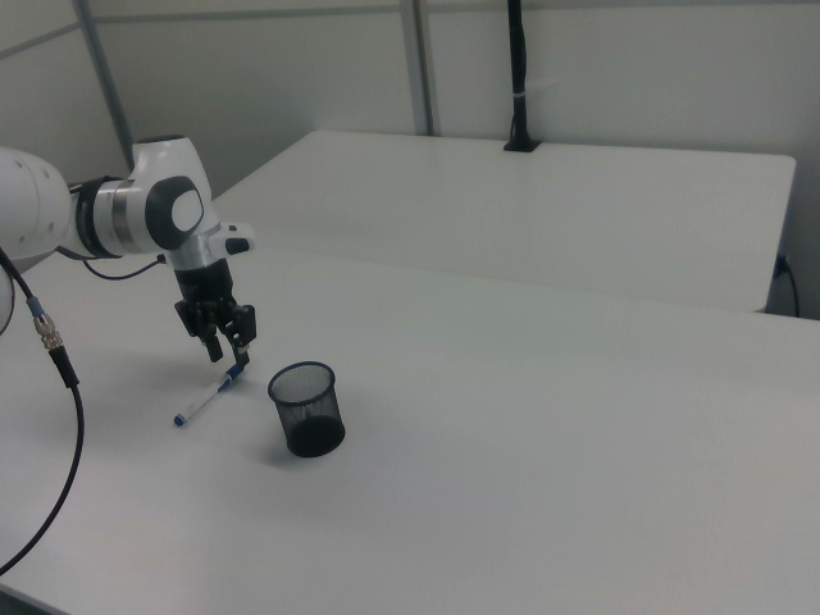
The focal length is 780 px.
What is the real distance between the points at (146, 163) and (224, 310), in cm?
24.4
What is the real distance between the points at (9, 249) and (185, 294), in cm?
39.3
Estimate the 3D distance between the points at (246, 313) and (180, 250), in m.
0.131
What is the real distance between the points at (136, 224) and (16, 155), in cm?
22.4
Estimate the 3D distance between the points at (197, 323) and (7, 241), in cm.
46.5
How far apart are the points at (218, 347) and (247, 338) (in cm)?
9.0
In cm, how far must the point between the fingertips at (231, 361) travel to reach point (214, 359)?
2.8
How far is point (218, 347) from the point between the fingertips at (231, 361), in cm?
3.3
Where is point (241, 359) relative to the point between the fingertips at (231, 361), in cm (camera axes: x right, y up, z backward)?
2.2, 0.6, 2.8
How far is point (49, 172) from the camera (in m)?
0.766
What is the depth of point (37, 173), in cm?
74.7
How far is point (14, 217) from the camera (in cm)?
71.3
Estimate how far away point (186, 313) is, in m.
1.190
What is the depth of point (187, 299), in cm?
112.3
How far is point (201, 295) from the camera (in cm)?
111.3
